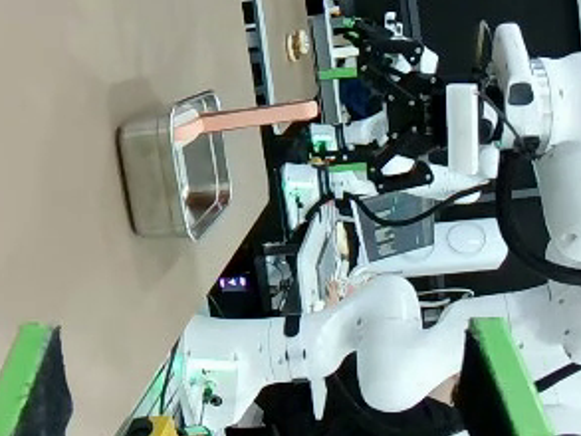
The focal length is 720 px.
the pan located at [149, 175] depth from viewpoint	61.6 centimetres.
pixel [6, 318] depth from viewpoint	41.3 centimetres.
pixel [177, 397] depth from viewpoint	112.6 centimetres.
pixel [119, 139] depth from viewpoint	61.4 centimetres.
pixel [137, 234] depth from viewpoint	63.5 centimetres.
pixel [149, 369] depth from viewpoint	63.3 centimetres.
